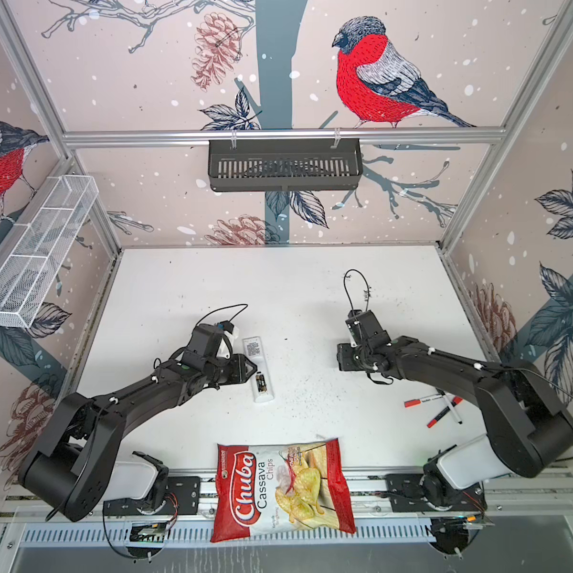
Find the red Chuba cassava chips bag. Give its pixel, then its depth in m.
(263, 490), 0.711 m
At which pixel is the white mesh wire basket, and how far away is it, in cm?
(10, 299), 71.9 cm
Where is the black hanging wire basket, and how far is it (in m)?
(290, 164), 1.093 m
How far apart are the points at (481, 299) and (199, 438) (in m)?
0.925
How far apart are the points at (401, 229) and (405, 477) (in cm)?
78.7
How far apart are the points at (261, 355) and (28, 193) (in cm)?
73.1
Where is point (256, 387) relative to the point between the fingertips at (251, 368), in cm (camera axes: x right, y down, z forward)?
1.2, 4.7, 0.3
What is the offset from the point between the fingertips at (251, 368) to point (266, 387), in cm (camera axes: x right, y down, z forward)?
3.7, 5.0, 0.4
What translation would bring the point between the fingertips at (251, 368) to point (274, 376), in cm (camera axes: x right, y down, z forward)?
5.9, 3.2, 4.3
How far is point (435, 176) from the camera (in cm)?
109.0
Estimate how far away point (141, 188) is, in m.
1.119
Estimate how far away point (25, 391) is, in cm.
83.5
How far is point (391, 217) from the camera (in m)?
1.210
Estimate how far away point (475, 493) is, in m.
0.736
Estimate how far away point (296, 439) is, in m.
0.826
